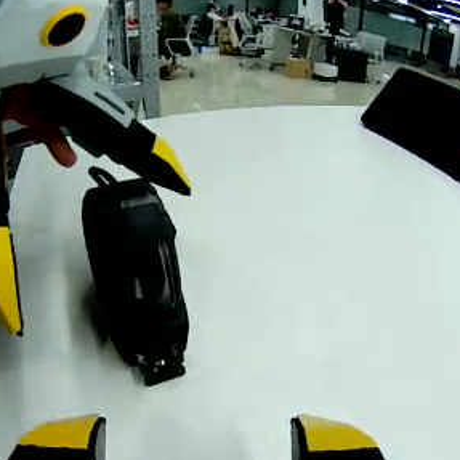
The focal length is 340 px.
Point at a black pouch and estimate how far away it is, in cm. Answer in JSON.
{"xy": [135, 276], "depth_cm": 16.7}
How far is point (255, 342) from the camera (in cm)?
20.3
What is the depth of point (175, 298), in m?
0.175
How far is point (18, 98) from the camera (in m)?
0.192
